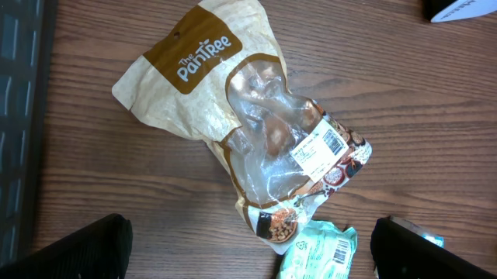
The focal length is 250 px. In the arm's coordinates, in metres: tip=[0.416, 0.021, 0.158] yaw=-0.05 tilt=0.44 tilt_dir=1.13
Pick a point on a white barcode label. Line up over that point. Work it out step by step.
White barcode label: at (318, 152)
Where the gripper would land: (219, 165)
Gap right in the image ≈ 0.088 m
Gap up in the image ≈ 0.016 m
Image right, in the arm's axes = (cos(yaw), sin(yaw)) = (cos(-0.05), sin(-0.05)) = (0.999, -0.050)
Image up, in the arm's axes = (-sin(yaw), cos(yaw)) = (0.050, 0.999)
Move = gap right * image right + gap up * image up = 0.088 * (0.999, -0.050) + 0.016 * (0.050, 0.999) = (0.089, 0.012) m
Goal = tip + move = (0.416, 0.021) + (0.089, 0.012) = (0.505, 0.033) m
Length of the move = sqrt(0.089^2 + 0.012^2) = 0.090 m
Lined up before the move (within 0.02 m)? 0.090 >= 0.02, so no
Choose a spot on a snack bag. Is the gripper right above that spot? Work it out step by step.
Snack bag: at (203, 88)
Where the gripper would land: (219, 165)
Gap right in the image ≈ -0.016 m
Gap up in the image ≈ 0.068 m
Image right, in the arm's axes = (cos(yaw), sin(yaw)) = (cos(-0.05), sin(-0.05)) = (0.999, -0.050)
Image up, in the arm's axes = (-sin(yaw), cos(yaw)) = (0.050, 0.999)
Move = gap right * image right + gap up * image up = -0.016 * (0.999, -0.050) + 0.068 * (0.050, 0.999) = (-0.013, 0.069) m
Goal = tip + move = (0.416, 0.021) + (-0.013, 0.069) = (0.403, 0.090) m
Length of the move = sqrt((-0.013)^2 + 0.069^2) = 0.070 m
Lined up (within 0.02 m)? 0.070 >= 0.02, so no
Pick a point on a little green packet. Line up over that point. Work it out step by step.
Little green packet: at (320, 253)
Where the gripper would land: (219, 165)
Gap right in the image ≈ 0.102 m
Gap up in the image ≈ -0.090 m
Image right, in the arm's axes = (cos(yaw), sin(yaw)) = (cos(-0.05), sin(-0.05)) = (0.999, -0.050)
Image up, in the arm's axes = (-sin(yaw), cos(yaw)) = (0.050, 0.999)
Move = gap right * image right + gap up * image up = 0.102 * (0.999, -0.050) + (-0.090) * (0.050, 0.999) = (0.097, -0.095) m
Goal = tip + move = (0.416, 0.021) + (0.097, -0.095) = (0.513, -0.074) m
Length of the move = sqrt(0.097^2 + (-0.095)^2) = 0.136 m
Lined up before the move (within 0.02 m)? 0.136 >= 0.02, so no
